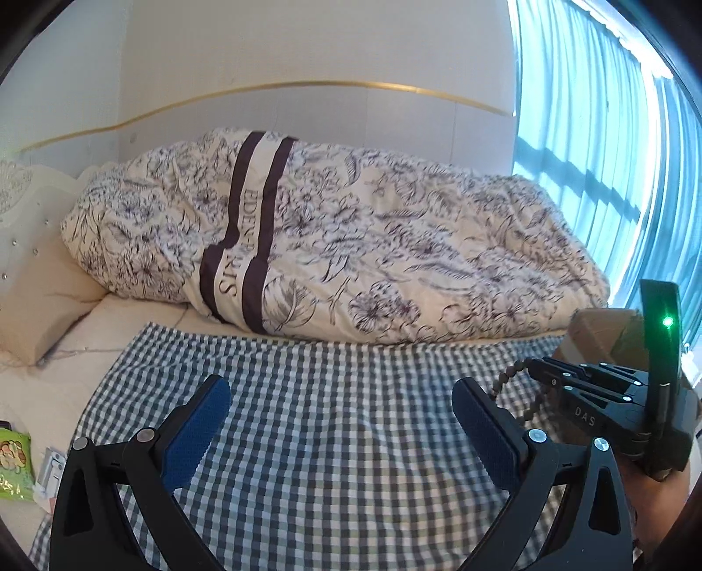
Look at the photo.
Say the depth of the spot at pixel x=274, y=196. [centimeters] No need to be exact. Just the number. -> 62
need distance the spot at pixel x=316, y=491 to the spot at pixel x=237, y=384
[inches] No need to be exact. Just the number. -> 8
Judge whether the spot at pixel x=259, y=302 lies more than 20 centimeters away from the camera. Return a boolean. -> True
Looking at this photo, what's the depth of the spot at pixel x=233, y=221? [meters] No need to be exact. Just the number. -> 0.62
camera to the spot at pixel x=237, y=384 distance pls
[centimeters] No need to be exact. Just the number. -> 37
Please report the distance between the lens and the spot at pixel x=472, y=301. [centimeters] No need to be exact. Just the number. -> 44
